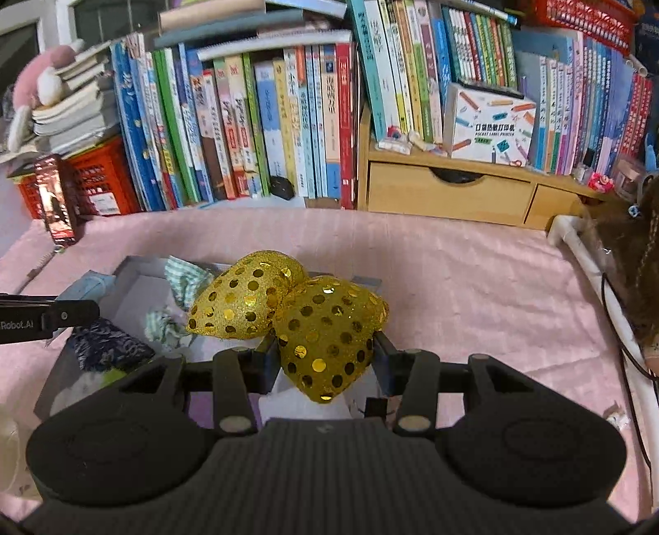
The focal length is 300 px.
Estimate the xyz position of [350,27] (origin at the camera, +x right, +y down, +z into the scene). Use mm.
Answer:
(30, -288, 296)

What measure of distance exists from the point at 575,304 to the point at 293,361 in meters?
0.343

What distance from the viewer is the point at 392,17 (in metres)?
0.296

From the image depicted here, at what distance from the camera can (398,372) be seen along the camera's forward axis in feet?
0.323

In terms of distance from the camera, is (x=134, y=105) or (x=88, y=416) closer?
(x=88, y=416)

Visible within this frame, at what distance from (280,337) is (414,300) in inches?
7.97

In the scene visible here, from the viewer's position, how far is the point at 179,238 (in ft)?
1.273

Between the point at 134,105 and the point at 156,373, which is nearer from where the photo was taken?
the point at 156,373

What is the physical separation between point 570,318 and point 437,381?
30.8cm

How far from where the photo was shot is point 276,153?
0.426 m

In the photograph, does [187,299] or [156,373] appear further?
[187,299]

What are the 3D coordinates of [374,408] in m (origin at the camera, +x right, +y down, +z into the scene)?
(0.033, 0.098, 0.188)

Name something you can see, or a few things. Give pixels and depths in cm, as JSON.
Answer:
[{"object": "grey box", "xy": [124, 268], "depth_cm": 30.4}]

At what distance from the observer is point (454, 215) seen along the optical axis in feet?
1.270

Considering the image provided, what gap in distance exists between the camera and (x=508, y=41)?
27.9 cm

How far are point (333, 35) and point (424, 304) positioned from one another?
31.9 centimetres

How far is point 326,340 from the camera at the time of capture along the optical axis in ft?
0.401

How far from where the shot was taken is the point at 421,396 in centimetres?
6.7
